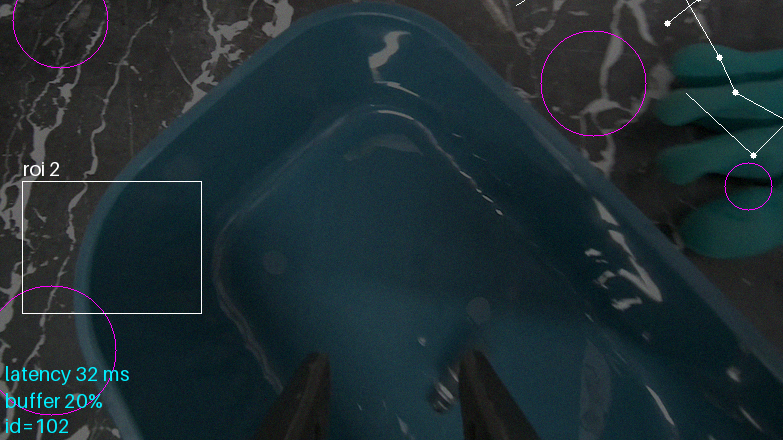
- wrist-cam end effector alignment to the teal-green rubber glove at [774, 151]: right: 171mm; up: 28mm
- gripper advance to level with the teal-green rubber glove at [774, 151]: 81mm
